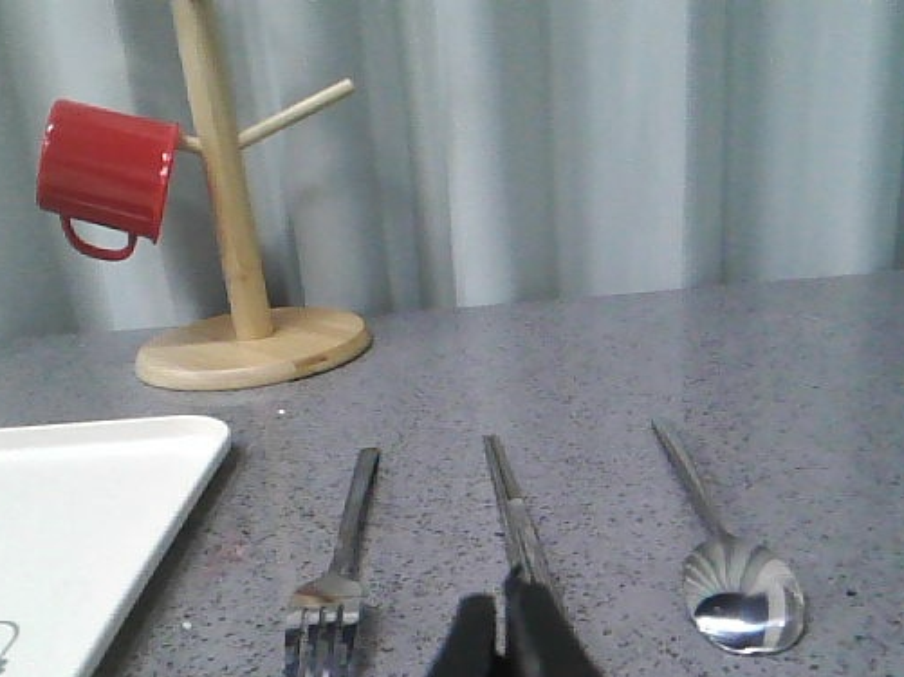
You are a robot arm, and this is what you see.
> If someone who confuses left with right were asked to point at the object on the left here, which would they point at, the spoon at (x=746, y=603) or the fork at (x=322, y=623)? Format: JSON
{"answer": "the spoon"}
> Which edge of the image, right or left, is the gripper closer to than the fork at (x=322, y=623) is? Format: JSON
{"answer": "right"}
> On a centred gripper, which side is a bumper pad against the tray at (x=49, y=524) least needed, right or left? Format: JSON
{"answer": "right"}
